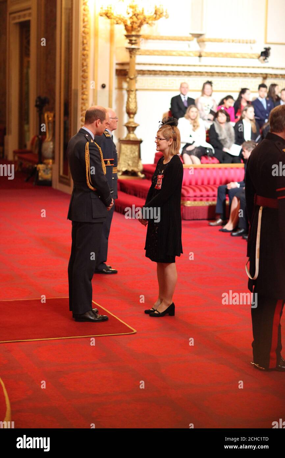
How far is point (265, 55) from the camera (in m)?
14.727
